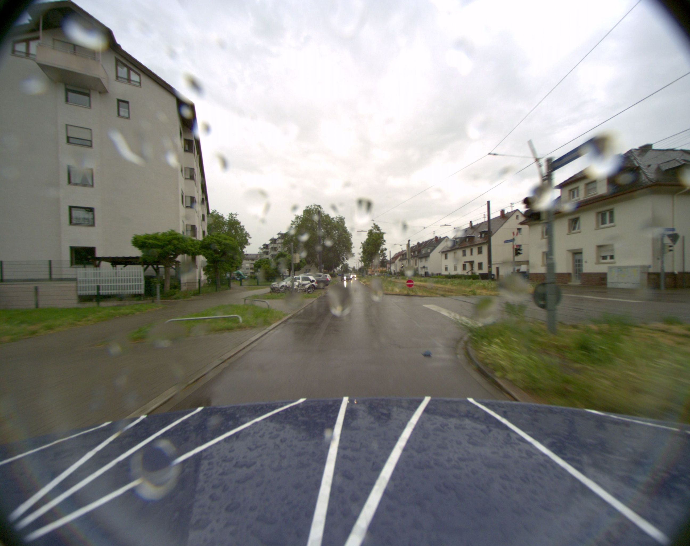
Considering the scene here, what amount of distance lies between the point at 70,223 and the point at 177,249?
30.9 ft

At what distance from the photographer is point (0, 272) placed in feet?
49.8

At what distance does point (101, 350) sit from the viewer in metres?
5.43

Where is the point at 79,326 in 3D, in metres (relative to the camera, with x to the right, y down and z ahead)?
(-8.47, 1.63, 7.69)

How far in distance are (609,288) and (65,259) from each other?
3884cm

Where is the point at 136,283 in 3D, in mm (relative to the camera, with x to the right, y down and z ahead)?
(-12306, 455, 14218)

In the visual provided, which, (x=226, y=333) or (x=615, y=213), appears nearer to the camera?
(x=226, y=333)

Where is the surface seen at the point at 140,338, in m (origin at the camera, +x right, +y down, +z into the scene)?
(-5.00, 1.52, 5.90)

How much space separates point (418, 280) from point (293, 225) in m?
37.7

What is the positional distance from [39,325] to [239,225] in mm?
67404

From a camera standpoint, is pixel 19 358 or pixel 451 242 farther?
pixel 451 242

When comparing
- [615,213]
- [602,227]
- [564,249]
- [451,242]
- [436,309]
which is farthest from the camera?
[451,242]

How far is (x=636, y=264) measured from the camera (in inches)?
672

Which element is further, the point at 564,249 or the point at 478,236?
the point at 478,236

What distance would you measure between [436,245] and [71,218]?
70898 millimetres

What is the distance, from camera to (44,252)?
1604cm

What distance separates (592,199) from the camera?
20112mm

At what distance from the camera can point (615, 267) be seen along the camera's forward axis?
17848 millimetres

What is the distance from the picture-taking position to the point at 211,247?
71.0 ft

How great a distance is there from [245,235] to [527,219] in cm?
7980

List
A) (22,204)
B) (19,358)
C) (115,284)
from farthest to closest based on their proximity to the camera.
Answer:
1. (22,204)
2. (115,284)
3. (19,358)

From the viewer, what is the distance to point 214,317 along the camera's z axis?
868 centimetres

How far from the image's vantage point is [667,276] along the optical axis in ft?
53.3
